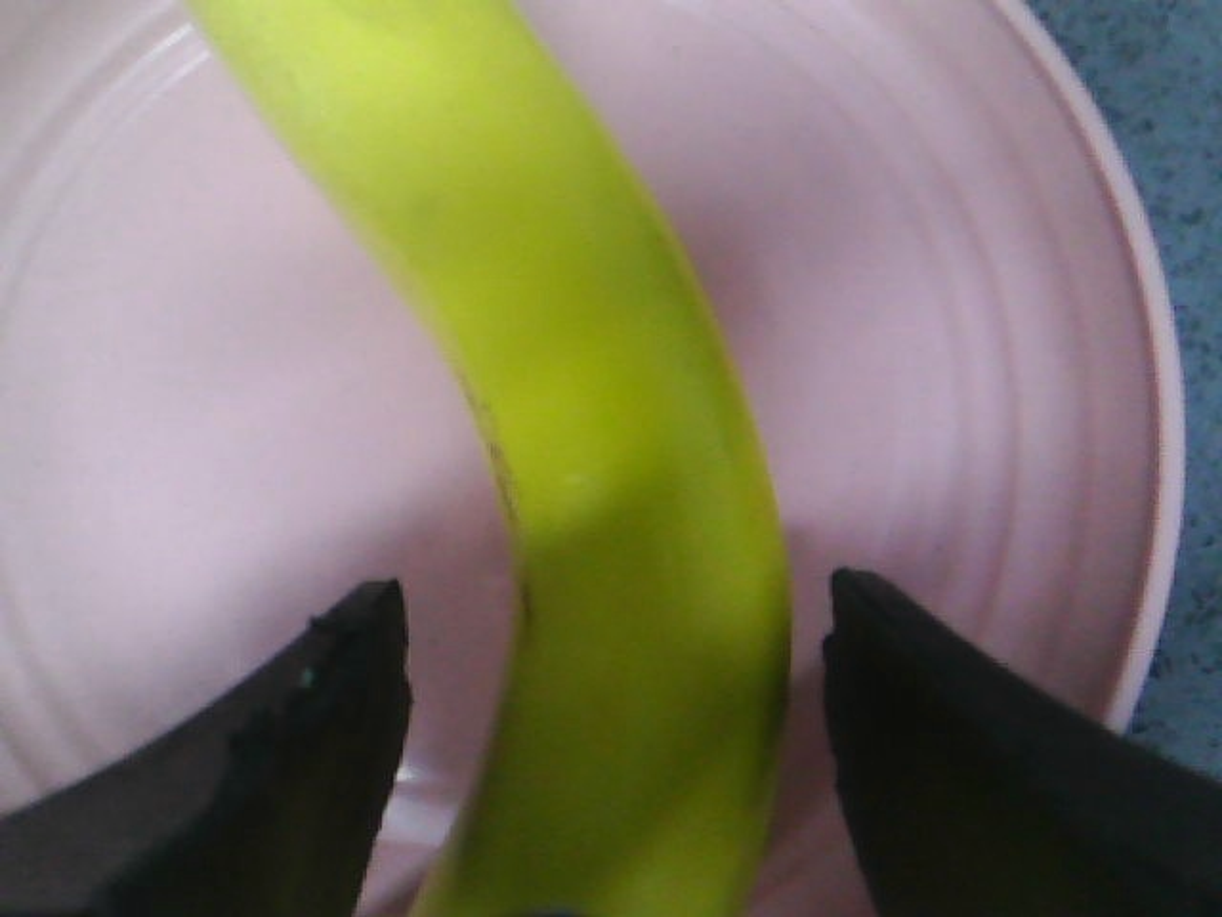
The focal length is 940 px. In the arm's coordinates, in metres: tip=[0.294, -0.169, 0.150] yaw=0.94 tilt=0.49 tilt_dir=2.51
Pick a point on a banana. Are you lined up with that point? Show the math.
Banana: at (621, 801)
Going straight down, the gripper lands at: (609, 688)
Offset right in the image ≈ 0.001 m
Offset up in the image ≈ -0.012 m
Image right, in the arm's axes = (cos(yaw), sin(yaw)) = (cos(0.94), sin(0.94)) = (0.590, 0.808)
Image up, in the arm's axes = (-sin(yaw), cos(yaw)) = (-0.808, 0.590)
Move = offset right × image right + offset up × image up = 0.001 × (0.590, 0.808) + (-0.012) × (-0.808, 0.590) = (0.010, -0.006) m
Target = tip + move = (0.294, -0.169) + (0.010, -0.006) = (0.304, -0.175) m
Length of the move = √(0.010² + (-0.006)²) = 0.012 m
Lined up (within 0.02 m)? 0.012 < 0.02, so yes
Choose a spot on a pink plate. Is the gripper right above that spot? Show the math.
Pink plate: at (892, 186)
Going straight down, the gripper lands at: (609, 688)
Offset right in the image ≈ 0.043 m
Offset up in the image ≈ 0.076 m
Image right, in the arm's axes = (cos(yaw), sin(yaw)) = (cos(0.94), sin(0.94)) = (0.590, 0.808)
Image up, in the arm's axes = (-sin(yaw), cos(yaw)) = (-0.808, 0.590)
Move = offset right × image right + offset up × image up = 0.043 × (0.590, 0.808) + 0.076 × (-0.808, 0.590) = (-0.036, 0.080) m
Target = tip + move = (0.294, -0.169) + (-0.036, 0.080) = (0.258, -0.089) m
Length of the move = √((-0.036)² + 0.080²) = 0.088 m
Lined up (within 0.02 m)? 0.088 ≥ 0.02, so no
